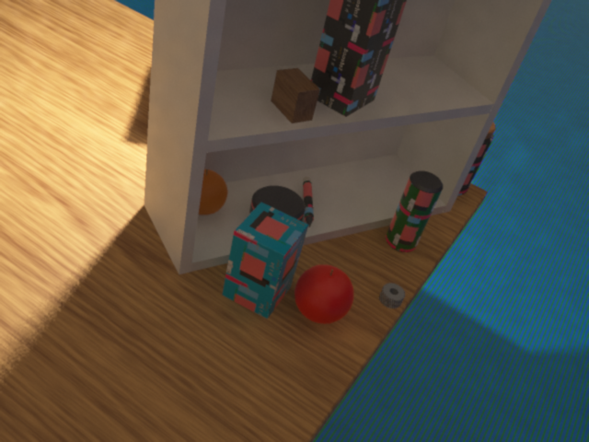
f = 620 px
How far is it from the can seen at [413, 211] over to the box seen at [263, 259]? Answer: 28.2 cm
Compute the depth of the can seen at [413, 211] in camera coordinates. Answer: 94.8 cm
Check whether the marker seen at [308, 200] lies at a greater depth than the box seen at [263, 259]. True or false? Answer: True
